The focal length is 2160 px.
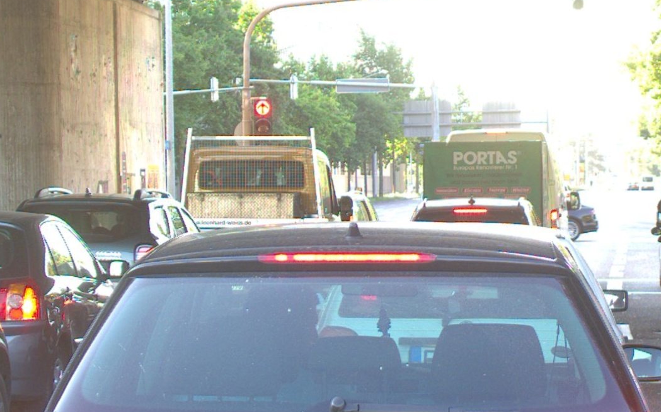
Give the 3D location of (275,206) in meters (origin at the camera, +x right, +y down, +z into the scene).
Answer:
(-0.72, 0.01, 28.38)

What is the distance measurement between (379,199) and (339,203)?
860 centimetres

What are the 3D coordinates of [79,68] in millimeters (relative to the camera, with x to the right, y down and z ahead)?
(-3619, -1964, 31243)

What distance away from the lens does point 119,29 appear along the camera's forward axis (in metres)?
33.9

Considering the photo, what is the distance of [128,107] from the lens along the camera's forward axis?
34430 mm

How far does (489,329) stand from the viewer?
4.79 meters

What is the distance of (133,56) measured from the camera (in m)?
34.9

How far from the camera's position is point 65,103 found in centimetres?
3083

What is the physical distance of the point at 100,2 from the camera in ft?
107

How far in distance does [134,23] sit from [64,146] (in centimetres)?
469

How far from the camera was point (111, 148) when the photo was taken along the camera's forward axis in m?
33.2

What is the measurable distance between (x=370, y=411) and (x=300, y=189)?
24.2 metres

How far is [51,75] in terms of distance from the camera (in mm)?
30701

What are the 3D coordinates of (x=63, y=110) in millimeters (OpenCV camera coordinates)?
(-3786, -1352, 30856)

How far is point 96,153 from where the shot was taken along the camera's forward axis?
3226 cm
